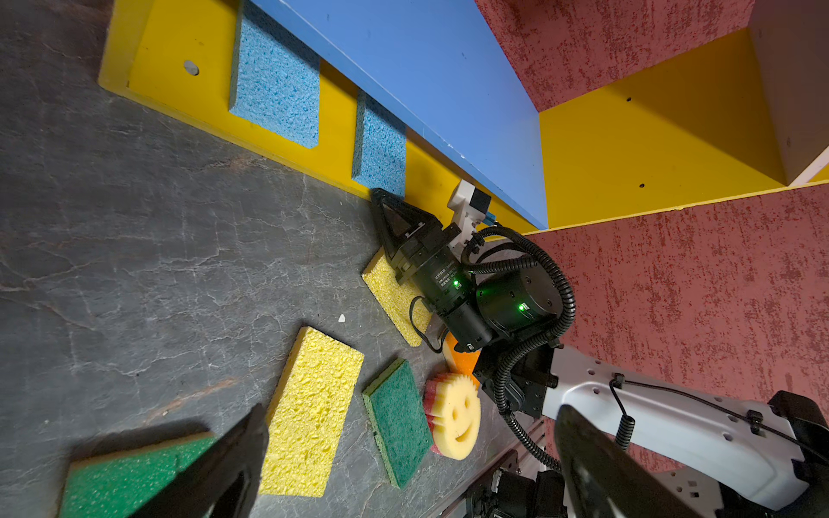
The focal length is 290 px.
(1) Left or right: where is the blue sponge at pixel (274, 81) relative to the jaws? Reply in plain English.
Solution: To bring the tool in line with the blue sponge at pixel (274, 81), nudge it left.
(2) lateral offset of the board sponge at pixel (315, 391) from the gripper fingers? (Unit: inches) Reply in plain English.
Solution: To line the gripper up with the board sponge at pixel (315, 391), it needs to move 3.3 in to the left.
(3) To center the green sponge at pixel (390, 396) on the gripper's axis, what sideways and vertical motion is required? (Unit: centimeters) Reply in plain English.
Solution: The sideways and vertical offset from the gripper's axis to the green sponge at pixel (390, 396) is 2.1 cm to the left and 19.4 cm down.
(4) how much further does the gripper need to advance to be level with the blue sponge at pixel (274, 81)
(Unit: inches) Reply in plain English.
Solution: The approach-axis offset between the TCP and the blue sponge at pixel (274, 81) is 9.3 in.
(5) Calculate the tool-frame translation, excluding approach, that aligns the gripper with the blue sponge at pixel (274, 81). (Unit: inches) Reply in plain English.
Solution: To center the blue sponge at pixel (274, 81) on the tool axis, the gripper moves 4.6 in to the left and 4.0 in up.
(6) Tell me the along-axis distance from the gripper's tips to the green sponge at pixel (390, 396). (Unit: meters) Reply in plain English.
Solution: The approach depth from the fingertips to the green sponge at pixel (390, 396) is about 0.170 m.
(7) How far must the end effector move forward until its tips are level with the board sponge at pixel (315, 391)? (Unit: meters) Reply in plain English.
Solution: The along-axis distance from the fingertips to the board sponge at pixel (315, 391) works out to 0.126 m.
